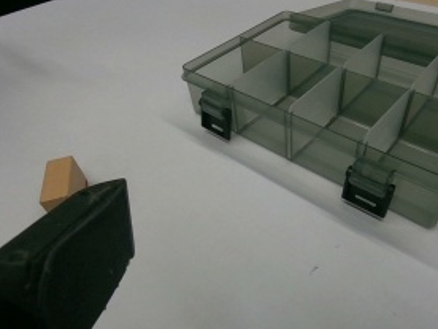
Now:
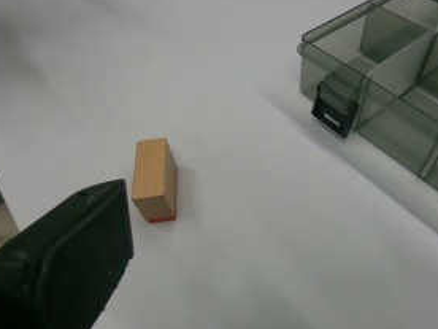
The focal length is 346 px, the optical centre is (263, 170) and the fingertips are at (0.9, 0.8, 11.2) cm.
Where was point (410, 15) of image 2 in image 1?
[283, 45]
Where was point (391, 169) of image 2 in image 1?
[267, 157]
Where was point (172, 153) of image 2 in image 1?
[80, 169]
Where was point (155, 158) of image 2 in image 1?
[61, 173]
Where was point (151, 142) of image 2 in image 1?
[59, 160]
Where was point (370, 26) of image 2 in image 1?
[246, 55]
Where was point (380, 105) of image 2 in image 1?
[256, 112]
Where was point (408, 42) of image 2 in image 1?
[264, 59]
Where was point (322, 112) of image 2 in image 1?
[210, 123]
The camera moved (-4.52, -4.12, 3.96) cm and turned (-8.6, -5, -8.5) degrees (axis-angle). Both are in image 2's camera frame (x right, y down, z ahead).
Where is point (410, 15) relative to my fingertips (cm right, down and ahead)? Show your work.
Same point in image 1: (283, 45)
Lens distortion: small
Without the rotation = (283, 45) rotated by (8.6, 5, 8.5) degrees = (340, -12)
Parallax in x = 340 - 410 = -70 px
Pixels from centre = 340 - 263 = 77 px
Depth = (focal length × move right - pixels from centre × move ahead) / parallax = (346 × (-4.52) - 77 × 3.96) / (-70) = (-1563.92 - 304.92) / (-70) = -1868.84 / (-70) = 26.7 cm
Right of the camera ≈ 11.4 cm
Down from the camera ≈ -12.1 cm
From the fingertips = (right, down, depth) - fingertips = (11.4, -12.1, 26.7) - (0.9, 0.8, 11.2) = (10.5, -12.9, 15.5) cm
Would closing now pinch that exact spot? no
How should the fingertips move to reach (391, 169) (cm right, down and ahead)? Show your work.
Same point in image 1: (267, 157)
Lens distortion: small
Without the rotation = (267, 157) rotated by (8.6, 5, 8.5) degrees = (303, 107)
Parallax in x = 303 - 391 = -88 px
Pixels from centre = 303 - 263 = 40 px
Depth = (focal length × move right - pixels from centre × move ahead) / parallax = (346 × (-4.52) - 40 × 3.96) / (-88) = (-1563.92 - 158.4) / (-88) = -1722.32 / (-88) = 19.6 cm
Right of the camera = (x - centre x) × depth / focal length = (391 - 263) × 19.6 / 346 = 7.3 cm
Down from the camera = (y - centre y) × depth / focal length = (169 - 170) × 19.6 / 346 = -0.1 cm
From the fingertips = (right, down, depth) - fingertips = (7.3, -0.1, 19.6) - (0.9, 0.8, 11.2) = (6.4, -0.9, 8.4) cm
Would closing now pinch that exact spot? no
